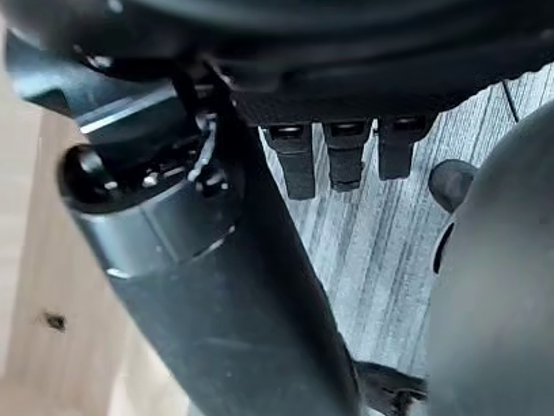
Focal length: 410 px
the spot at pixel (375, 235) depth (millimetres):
543
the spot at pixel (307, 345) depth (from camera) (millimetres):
74
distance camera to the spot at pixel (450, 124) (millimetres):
514
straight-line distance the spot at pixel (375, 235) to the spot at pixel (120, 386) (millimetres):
425
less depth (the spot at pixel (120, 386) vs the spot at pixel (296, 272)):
spot at pixel (296, 272)
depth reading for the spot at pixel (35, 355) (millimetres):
633
